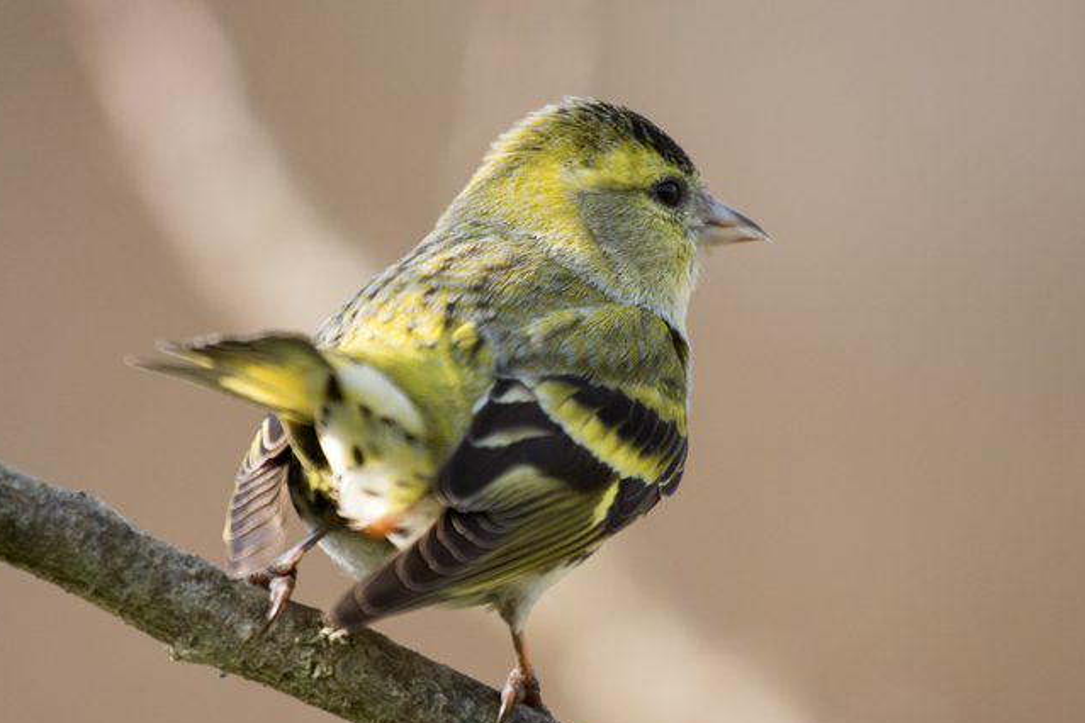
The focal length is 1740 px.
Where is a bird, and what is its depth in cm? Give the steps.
Pixel: (484, 384)
Edge pixels: (270, 618), (688, 160)
Apparent size = √((688 − 270)² + (618 − 160)²) = 620 px
Actual size ≈ 6.3 cm
Depth = focal length × actual size / apparent size = 1740 × 6.3 / 620 = 17.7 cm
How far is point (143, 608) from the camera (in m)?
0.148
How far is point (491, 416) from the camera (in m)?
0.168
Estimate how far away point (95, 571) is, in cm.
14.6
